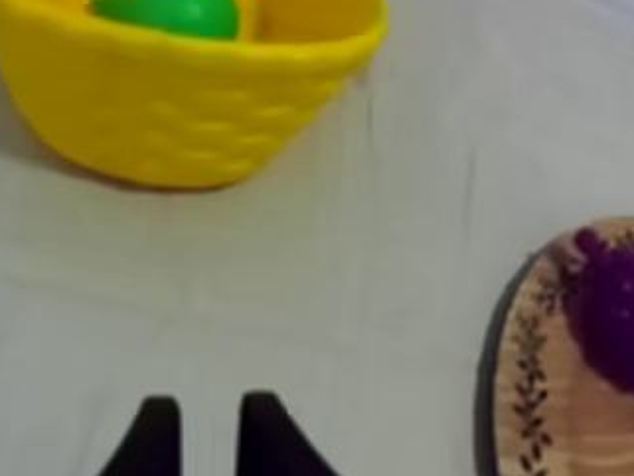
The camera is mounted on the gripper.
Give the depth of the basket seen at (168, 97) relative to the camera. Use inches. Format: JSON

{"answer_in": 13.0}

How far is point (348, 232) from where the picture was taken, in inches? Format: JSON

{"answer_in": 16.9}

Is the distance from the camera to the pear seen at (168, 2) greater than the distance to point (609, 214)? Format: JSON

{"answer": false}

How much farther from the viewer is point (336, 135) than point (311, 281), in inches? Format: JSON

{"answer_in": 2.5}

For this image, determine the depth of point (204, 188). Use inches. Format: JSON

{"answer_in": 16.5}

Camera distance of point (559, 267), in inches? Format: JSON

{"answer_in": 17.5}

